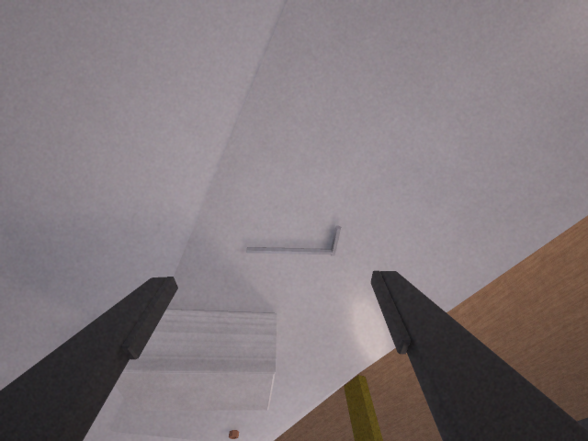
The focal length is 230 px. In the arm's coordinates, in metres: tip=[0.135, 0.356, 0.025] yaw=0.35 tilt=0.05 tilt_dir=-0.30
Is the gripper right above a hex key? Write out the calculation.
Hex key: pixel (301, 250)
Where the gripper would land: (276, 204)
Gap right in the picture ≈ 0.014 m
Gap up in the picture ≈ -0.033 m
Picture right, in the arm's axes = (cos(yaw), sin(yaw)) = (cos(0.35), sin(0.35)) = (0.939, 0.343)
Picture up, in the arm's axes = (-sin(yaw), cos(yaw)) = (-0.343, 0.939)
Move = gap right · picture right + gap up · picture up = 0.014 · (0.939, 0.343) + (-0.033) · (-0.343, 0.939) = (0.024, -0.026) m
New position = tip + move = (0.135, 0.356) + (0.024, -0.026) = (0.159, 0.330) m
Distance to move = √(0.024² + (-0.026)²) = 0.035 m
Lined up (within 0.02 m)? 0.035 ≥ 0.02, so no
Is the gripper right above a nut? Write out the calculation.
Nut: pixel (233, 435)
Where the gripper would land: (276, 204)
Gap right in the picture ≈ -0.093 m
Gap up in the picture ≈ -0.371 m
Picture right, in the arm's axes = (cos(yaw), sin(yaw)) = (cos(0.35), sin(0.35)) = (0.939, 0.343)
Picture up, in the arm's axes = (-sin(yaw), cos(yaw)) = (-0.343, 0.939)
Move = gap right · picture right + gap up · picture up = -0.093 · (0.939, 0.343) + (-0.371) · (-0.343, 0.939) = (0.040, -0.380) m
New position = tip + move = (0.135, 0.356) + (0.040, -0.380) = (0.175, -0.024) m
Distance to move = √(0.040² + (-0.380)²) = 0.382 m
Lined up (within 0.02 m)? 0.382 ≥ 0.02, so no
